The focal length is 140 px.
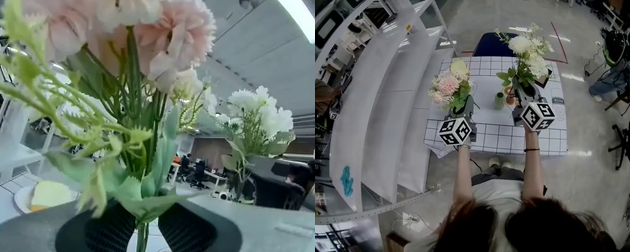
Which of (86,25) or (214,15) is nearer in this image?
(86,25)

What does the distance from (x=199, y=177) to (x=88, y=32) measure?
556.5 cm

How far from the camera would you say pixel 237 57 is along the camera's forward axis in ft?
6.861

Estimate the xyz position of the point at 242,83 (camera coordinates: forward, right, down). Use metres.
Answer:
(2.598, 1.812, -0.886)

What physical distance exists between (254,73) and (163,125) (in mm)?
3060

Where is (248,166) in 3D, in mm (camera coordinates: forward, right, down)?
(199, 149, 67)

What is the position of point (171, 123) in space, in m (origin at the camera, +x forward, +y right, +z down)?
(0.106, 0.011, -0.002)

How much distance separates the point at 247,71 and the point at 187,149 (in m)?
3.592

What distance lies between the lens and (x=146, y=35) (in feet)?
0.264

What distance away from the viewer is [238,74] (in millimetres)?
2499

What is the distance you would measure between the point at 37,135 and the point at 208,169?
579.1 cm

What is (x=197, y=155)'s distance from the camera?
5333 mm

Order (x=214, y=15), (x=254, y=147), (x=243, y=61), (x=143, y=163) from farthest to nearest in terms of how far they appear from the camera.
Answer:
(x=243, y=61)
(x=214, y=15)
(x=254, y=147)
(x=143, y=163)

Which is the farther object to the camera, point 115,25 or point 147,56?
point 147,56

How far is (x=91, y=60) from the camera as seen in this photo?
0.268 feet

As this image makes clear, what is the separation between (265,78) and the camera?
2269mm

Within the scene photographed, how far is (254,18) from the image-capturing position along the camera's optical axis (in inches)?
50.96

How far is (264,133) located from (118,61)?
0.933ft

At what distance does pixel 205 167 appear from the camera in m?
4.913

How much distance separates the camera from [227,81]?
2515 millimetres

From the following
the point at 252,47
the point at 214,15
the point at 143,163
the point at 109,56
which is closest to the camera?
the point at 109,56

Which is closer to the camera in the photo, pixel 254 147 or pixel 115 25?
pixel 115 25

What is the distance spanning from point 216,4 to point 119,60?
210.3 cm
